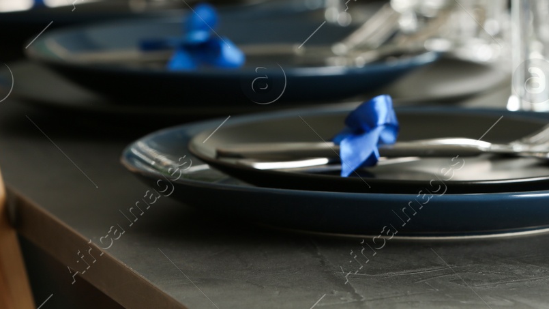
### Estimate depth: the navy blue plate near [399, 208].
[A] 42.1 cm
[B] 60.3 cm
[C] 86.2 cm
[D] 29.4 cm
C

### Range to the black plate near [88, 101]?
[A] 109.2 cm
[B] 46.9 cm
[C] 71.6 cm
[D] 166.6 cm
A

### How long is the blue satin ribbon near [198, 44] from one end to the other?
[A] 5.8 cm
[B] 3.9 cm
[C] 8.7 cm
A

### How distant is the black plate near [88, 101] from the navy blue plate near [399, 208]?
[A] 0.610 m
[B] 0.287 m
B

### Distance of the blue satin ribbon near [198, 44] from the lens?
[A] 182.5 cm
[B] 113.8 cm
B

